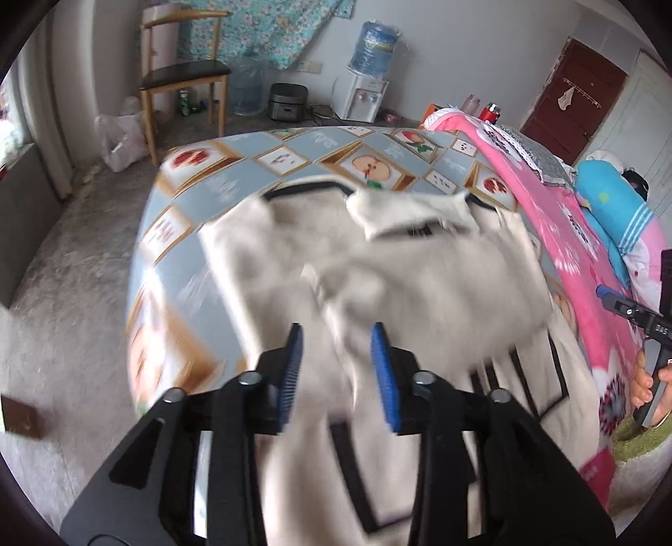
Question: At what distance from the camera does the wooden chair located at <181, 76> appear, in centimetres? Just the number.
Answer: 69.9

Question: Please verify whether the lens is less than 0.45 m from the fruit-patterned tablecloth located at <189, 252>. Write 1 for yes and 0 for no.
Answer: 1

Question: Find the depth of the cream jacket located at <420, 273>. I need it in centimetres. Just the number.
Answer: 28.0

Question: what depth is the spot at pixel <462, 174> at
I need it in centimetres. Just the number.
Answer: 48.7

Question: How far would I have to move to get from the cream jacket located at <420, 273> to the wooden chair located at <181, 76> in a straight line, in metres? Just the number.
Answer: 1.171

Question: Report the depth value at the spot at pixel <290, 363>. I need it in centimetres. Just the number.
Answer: 9.2

